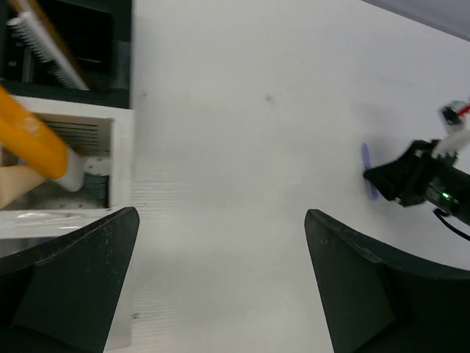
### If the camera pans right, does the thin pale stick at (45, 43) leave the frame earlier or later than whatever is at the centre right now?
Earlier

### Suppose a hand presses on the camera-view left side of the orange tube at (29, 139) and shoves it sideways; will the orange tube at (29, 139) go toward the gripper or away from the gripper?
Toward the gripper

